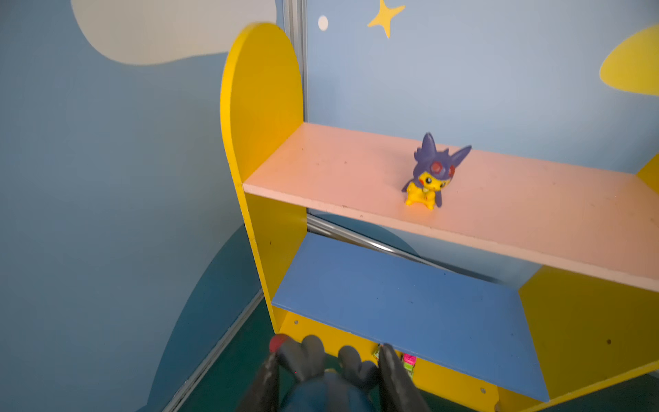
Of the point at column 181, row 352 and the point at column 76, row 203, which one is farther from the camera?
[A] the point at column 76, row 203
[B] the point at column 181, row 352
B

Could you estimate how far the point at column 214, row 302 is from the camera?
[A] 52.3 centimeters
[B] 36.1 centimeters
A

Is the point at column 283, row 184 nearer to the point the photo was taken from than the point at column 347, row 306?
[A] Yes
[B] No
A

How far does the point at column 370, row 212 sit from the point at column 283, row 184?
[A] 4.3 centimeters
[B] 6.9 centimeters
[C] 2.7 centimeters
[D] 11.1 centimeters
D

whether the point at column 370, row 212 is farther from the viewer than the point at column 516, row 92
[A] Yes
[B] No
B

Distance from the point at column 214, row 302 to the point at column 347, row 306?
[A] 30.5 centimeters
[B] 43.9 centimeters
A

